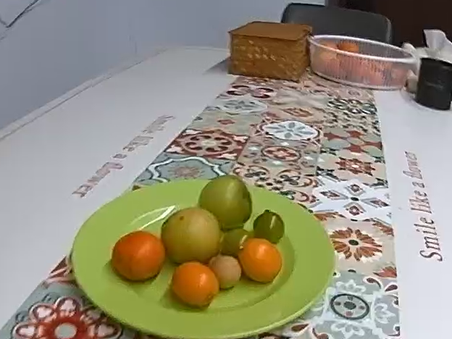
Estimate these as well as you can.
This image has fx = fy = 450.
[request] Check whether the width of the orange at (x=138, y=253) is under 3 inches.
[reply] Yes.
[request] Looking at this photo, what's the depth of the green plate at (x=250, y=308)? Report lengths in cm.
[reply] Approx. 31.9 centimeters.
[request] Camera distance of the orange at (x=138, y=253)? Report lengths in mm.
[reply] Approx. 338 millimeters.
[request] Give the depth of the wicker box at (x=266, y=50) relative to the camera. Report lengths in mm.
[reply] Approx. 885 millimeters.
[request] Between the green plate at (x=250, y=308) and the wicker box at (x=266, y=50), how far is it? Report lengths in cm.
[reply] Approx. 72.3 centimeters.
